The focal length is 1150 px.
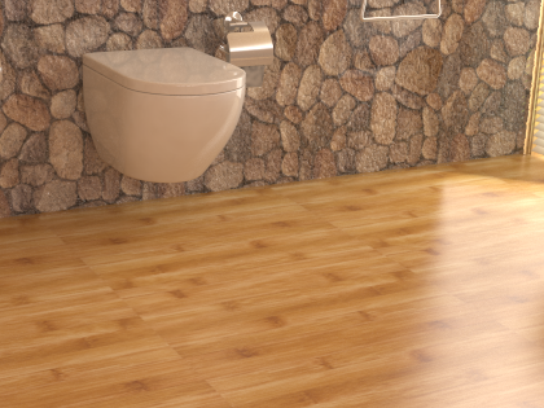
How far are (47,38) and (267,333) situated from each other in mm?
1214

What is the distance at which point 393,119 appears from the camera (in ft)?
13.7

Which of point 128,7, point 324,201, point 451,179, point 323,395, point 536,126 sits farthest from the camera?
point 536,126

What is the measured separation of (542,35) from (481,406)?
87.1 inches

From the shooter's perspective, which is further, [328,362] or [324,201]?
[324,201]

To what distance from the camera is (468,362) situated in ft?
9.00

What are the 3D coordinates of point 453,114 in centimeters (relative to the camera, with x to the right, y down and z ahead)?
(68, -33, 429)

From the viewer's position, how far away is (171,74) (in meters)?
3.27

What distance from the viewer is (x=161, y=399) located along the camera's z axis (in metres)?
2.50

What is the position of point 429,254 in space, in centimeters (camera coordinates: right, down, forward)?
(47, 15, 343)

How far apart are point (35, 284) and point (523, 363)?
1295mm

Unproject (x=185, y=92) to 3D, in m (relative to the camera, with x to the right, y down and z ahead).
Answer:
(-0.24, -0.31, 3.16)

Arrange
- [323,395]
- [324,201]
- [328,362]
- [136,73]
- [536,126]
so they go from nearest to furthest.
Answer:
[323,395] → [328,362] → [136,73] → [324,201] → [536,126]

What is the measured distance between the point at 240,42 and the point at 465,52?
3.34ft

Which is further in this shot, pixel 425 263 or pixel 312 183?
pixel 312 183

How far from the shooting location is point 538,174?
4.28 m

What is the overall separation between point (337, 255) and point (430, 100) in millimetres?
1059

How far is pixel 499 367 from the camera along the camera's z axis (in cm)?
272

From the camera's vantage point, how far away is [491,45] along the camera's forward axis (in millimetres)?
4280

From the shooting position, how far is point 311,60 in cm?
392

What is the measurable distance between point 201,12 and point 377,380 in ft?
5.00

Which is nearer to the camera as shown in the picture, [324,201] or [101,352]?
[101,352]

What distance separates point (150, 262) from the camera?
3.27 meters
